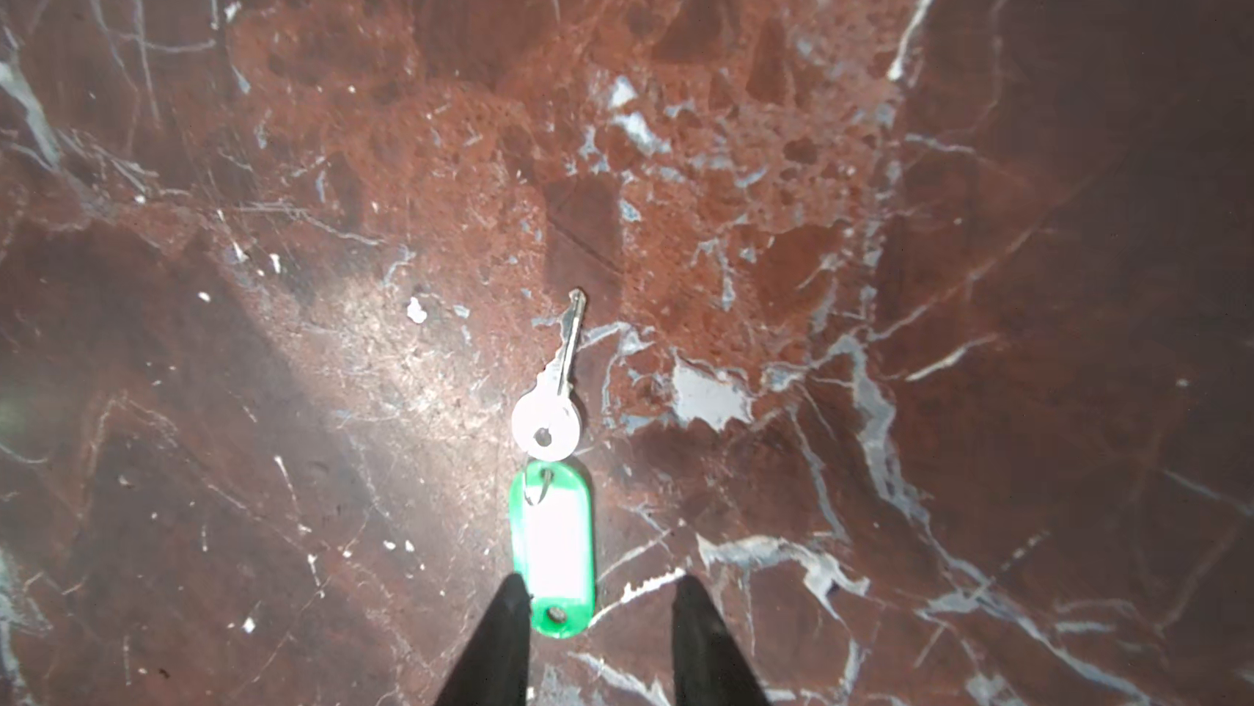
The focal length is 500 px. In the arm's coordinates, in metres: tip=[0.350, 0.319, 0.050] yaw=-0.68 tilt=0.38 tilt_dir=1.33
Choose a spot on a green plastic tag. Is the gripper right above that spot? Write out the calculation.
Green plastic tag: pixel (551, 501)
Going straight down, the gripper lands at: (612, 499)
Gap right in the image ≈ -0.016 m
Gap up in the image ≈ -0.001 m
Image right, in the arm's axes = (cos(yaw), sin(yaw)) = (cos(-0.68), sin(-0.68)) = (0.778, -0.629)
Image up, in the arm's axes = (-sin(yaw), cos(yaw)) = (0.629, 0.778)
Move = gap right × image right + gap up × image up = -0.016 × (0.778, -0.629) + (-0.001) × (0.629, 0.778) = (-0.013, 0.009) m
New position = tip + move = (0.350, 0.319) + (-0.013, 0.009) = (0.337, 0.328) m
Length of the move = √((-0.013)² + 0.009²) = 0.016 m
Lined up (within 0.02 m)? 0.016 < 0.02, so yes
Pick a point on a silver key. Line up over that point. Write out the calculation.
Silver key: pixel (546, 422)
Going straight down, the gripper lands at: (612, 499)
Gap right in the image ≈ -0.017 m
Gap up in the image ≈ 0.020 m
Image right, in the arm's axes = (cos(yaw), sin(yaw)) = (cos(-0.68), sin(-0.68)) = (0.778, -0.629)
Image up, in the arm's axes = (-sin(yaw), cos(yaw)) = (0.629, 0.778)
Move = gap right × image right + gap up × image up = -0.017 × (0.778, -0.629) + 0.020 × (0.629, 0.778) = (-0.001, 0.026) m
New position = tip + move = (0.350, 0.319) + (-0.001, 0.026) = (0.349, 0.345) m
Length of the move = √((-0.001)² + 0.026²) = 0.026 m
Lined up already (within 0.02 m)? 0.026 ≥ 0.02, so no
